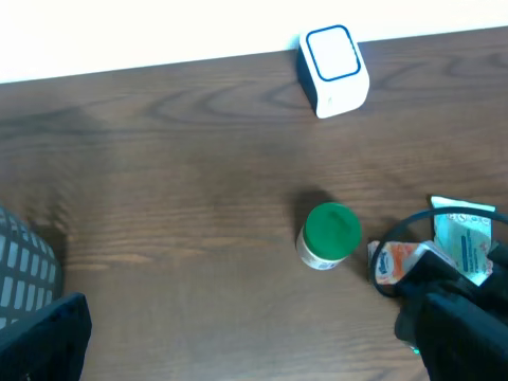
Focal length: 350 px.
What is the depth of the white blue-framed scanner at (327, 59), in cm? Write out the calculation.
Actual size ≈ 13.4 cm
Edge pixels: (317, 28), (345, 111)
Size in pixels = sqrt((345 - 317)^2 + (111 - 28)^2) = 88 px
Distance = focal length * actual size / size in pixels = 350 * 13.4 / 88 = 53.3 cm
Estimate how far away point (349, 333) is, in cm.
43.8
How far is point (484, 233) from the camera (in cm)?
46.7
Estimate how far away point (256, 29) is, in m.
0.585
